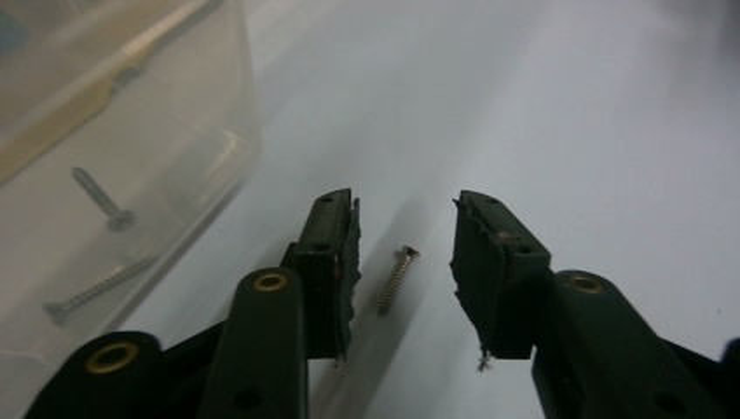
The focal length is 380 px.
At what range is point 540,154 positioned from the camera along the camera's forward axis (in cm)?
16.2

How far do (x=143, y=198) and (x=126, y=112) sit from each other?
39 mm

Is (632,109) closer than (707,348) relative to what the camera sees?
No

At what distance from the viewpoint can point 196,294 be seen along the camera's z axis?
0.389 ft

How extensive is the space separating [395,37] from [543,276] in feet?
0.49

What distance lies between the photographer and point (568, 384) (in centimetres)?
6.2

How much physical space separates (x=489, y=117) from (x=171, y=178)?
0.433 ft

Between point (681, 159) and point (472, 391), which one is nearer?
point (472, 391)

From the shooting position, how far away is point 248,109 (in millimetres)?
153

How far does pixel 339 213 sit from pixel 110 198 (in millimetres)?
90

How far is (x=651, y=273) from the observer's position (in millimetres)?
143

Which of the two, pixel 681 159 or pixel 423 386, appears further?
pixel 681 159

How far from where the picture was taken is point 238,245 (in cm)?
12.7

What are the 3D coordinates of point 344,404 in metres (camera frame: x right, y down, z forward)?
(-0.007, 0.057, 0.110)

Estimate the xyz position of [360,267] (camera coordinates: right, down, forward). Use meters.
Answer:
(-0.003, 0.020, 0.129)

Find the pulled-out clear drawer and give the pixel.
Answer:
(131, 166)

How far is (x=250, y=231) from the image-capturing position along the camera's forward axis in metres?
0.13

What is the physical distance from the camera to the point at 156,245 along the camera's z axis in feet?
0.41
